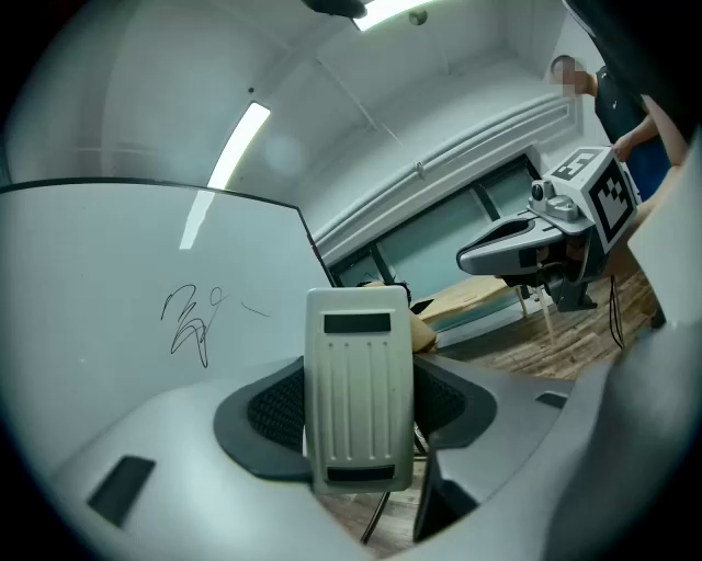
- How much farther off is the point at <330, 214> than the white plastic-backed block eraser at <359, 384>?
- Estimated 260 cm.
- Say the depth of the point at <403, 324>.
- About 7 cm from the camera.
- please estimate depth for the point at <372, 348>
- The point at <372, 348> sits about 7 cm away.
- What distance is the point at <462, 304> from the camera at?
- The point at <462, 304> sits about 130 cm away.
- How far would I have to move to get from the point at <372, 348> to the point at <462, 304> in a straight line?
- About 157 cm.
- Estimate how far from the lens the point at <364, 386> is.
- Approximately 6 cm.
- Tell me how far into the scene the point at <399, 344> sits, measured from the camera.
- The depth is 7 cm.
